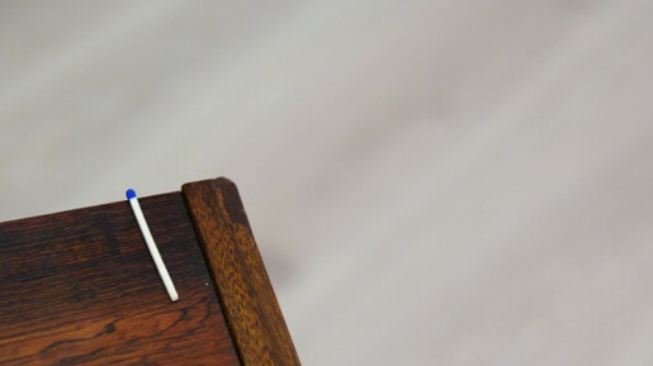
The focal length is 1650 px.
**will need to grip the white match stick at x=151, y=245, how wide is it
Use millimetres. Number only.**
2

